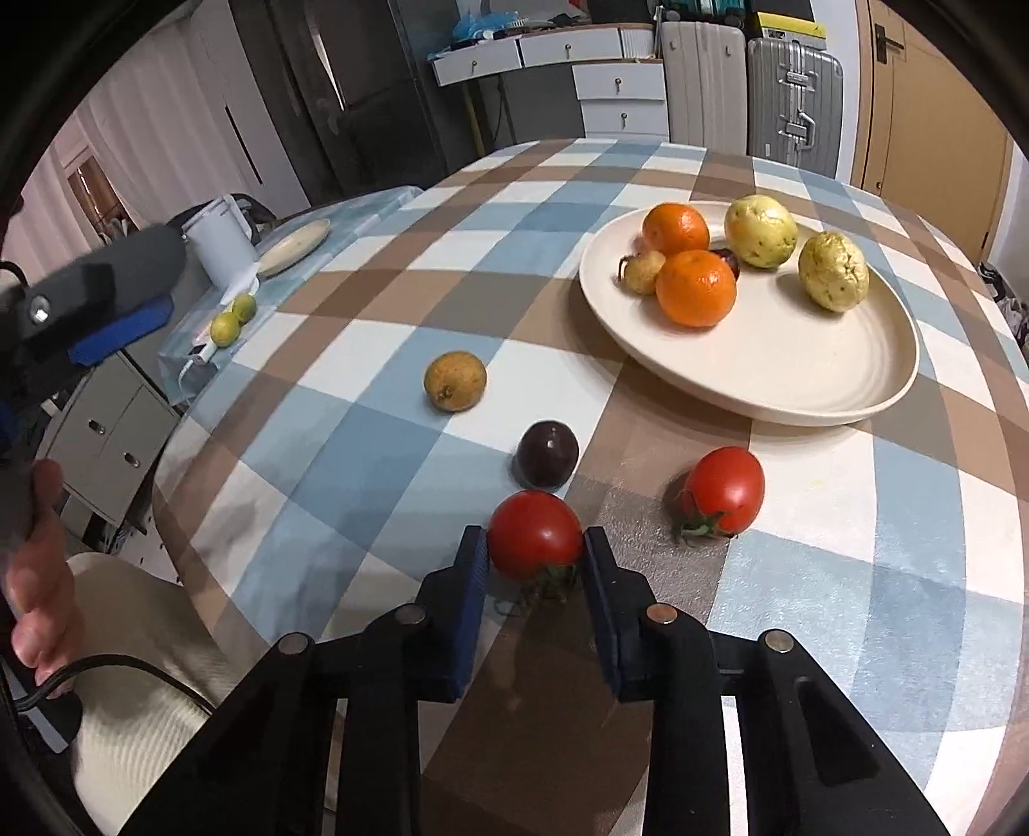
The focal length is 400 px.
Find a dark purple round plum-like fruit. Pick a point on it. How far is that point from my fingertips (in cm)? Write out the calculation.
Where the fingertips would meet: pixel (536, 553), depth ≈ 12.9 cm
Dark purple round plum-like fruit: pixel (548, 454), depth ≈ 14.0 cm
Forward = object depth - fingertip depth = 14.0 - 12.9 = 1.1 cm
Right of the fingertips ≈ 0.4 cm
Down from the fingertips ≈ -3.3 cm
Straight-line distance = √(forward² + right² + down²) = √(1.1² + 0.4² + (-3.3)²) = 3.5 cm
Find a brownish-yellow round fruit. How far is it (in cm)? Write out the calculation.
Position in the image: (455, 380)
Edge pixels: (423, 381), (487, 381)
Apparent span = 487 - 423 = 64 px
True span ≈ 2.9 cm
Depth = focal length · true span / apparent span = 400 · 2.9 / 64 = 18.1 cm
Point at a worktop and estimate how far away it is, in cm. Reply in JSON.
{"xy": [386, 271], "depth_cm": 29.3}
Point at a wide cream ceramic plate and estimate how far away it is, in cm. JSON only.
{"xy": [772, 380], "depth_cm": 16.1}
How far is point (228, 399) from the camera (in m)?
0.243
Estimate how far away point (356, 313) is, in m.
0.263
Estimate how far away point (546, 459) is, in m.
0.140
